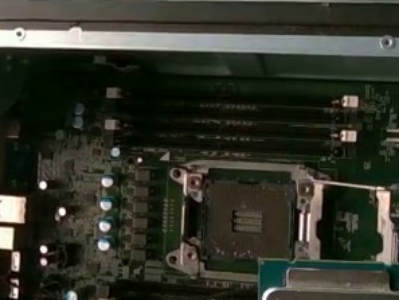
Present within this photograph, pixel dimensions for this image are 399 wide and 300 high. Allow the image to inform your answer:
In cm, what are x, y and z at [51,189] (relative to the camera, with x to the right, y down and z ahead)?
(-9.9, 2.6, 36.2)

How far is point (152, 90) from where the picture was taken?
0.348 metres

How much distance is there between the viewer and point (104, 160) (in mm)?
358

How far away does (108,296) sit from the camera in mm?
344

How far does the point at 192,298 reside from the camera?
346 millimetres

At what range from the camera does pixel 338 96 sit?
32.7cm

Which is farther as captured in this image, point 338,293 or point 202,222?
point 202,222

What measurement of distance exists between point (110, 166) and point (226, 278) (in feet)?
0.344

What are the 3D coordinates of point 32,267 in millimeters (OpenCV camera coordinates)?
(-111, 78, 361)

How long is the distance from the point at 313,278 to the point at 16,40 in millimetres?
142

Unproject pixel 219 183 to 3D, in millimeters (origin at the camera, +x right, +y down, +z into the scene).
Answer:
(13, 21, 342)

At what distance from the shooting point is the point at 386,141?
325 millimetres

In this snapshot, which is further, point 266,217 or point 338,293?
point 266,217

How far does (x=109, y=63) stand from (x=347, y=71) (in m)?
0.141

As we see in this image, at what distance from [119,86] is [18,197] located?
94mm

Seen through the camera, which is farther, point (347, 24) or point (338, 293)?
point (347, 24)

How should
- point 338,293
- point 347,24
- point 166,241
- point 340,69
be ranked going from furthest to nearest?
1. point 166,241
2. point 340,69
3. point 347,24
4. point 338,293

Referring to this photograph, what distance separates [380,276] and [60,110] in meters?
0.262

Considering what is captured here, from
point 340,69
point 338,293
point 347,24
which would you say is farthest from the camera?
point 340,69

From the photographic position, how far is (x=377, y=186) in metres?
0.326

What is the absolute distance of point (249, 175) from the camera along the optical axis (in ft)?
1.116

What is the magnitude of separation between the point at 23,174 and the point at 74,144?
0.039 metres

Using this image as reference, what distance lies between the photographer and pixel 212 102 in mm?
343
